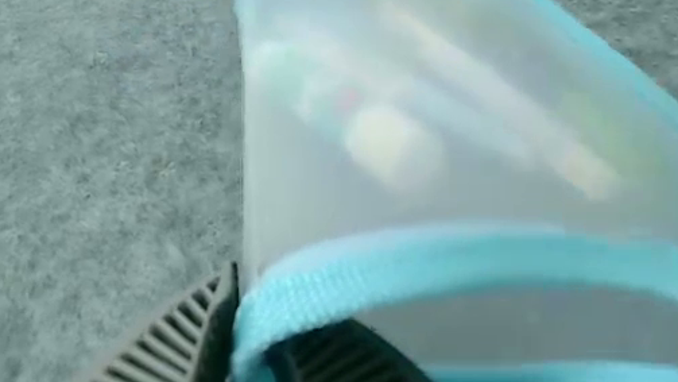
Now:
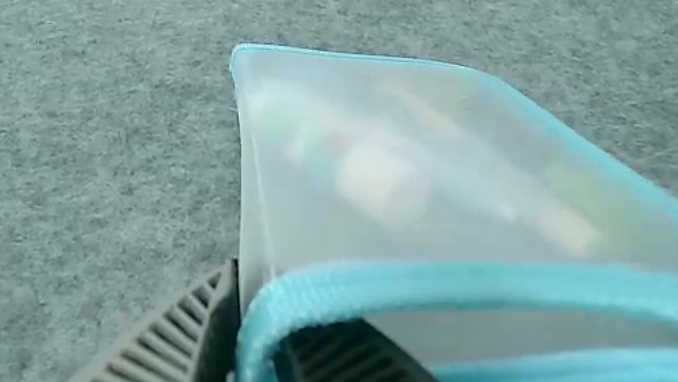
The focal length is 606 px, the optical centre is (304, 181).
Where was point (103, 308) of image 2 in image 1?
[80, 300]
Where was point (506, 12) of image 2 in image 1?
out of view
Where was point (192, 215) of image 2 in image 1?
[150, 188]
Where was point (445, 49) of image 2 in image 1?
out of view
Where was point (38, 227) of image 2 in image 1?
[2, 237]
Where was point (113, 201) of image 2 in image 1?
[71, 194]
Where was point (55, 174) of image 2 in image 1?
[9, 182]
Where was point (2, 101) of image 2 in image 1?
out of view
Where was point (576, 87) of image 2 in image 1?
out of view
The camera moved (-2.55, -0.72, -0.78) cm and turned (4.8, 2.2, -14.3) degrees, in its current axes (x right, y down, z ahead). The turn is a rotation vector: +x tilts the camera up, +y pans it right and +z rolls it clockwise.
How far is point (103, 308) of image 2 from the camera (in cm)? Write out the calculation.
Same point in image 1: (80, 300)
Lens distortion: small
Without the rotation = (80, 300) rotated by (-4.8, -2.2, 14.3) degrees = (20, 291)
Shift in x = 20 - 103 = -83 px
Pixels from centre = 20 - 304 = -284 px
Depth = (focal length * move right - pixels from centre * move ahead) / shift = (606 * (-2.55) - (-284) * (-0.78)) / (-83) = (-1545.3 - 221.52) / (-83) = -1766.82 / (-83) = 21.3 cm
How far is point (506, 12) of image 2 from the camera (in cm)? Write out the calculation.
Same point in image 1: out of view, so can't triangulate
Depth by eye ~ 34.9 cm
